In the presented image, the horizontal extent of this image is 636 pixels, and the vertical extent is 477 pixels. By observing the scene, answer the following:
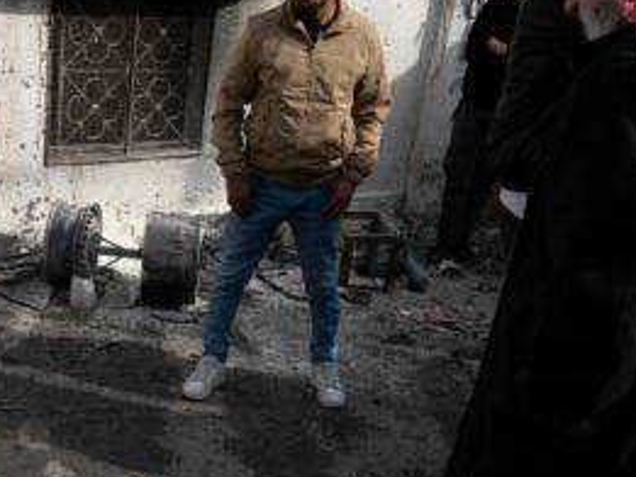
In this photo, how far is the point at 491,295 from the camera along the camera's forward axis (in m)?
6.77

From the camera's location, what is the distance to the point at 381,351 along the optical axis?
17.9ft

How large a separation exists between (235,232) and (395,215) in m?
4.01

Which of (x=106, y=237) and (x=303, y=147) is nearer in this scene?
(x=303, y=147)

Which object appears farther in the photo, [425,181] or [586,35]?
[425,181]

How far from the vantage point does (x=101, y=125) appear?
19.9ft

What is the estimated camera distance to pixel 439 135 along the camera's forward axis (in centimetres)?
802

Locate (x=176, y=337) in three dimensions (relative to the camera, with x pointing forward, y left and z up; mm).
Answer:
(5104, 856, -596)

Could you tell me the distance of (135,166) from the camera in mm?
6268

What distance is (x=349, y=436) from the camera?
14.3 feet

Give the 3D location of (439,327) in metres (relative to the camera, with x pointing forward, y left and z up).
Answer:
(6.00, -0.81, -0.62)

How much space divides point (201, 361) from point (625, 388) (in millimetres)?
3132

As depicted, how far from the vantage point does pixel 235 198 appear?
4.11 m

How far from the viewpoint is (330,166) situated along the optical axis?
13.6 ft

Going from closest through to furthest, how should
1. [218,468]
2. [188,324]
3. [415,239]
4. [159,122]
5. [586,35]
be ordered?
[586,35]
[218,468]
[188,324]
[159,122]
[415,239]

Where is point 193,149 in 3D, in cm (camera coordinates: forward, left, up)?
(660, 96, 68)

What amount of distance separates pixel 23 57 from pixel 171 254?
5.36ft

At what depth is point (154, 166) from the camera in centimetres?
638

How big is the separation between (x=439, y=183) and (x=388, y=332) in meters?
2.76

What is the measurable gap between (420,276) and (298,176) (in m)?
2.74

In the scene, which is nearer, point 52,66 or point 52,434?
point 52,434

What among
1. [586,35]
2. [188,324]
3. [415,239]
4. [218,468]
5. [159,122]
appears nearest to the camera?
[586,35]

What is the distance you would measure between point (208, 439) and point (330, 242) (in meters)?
1.13
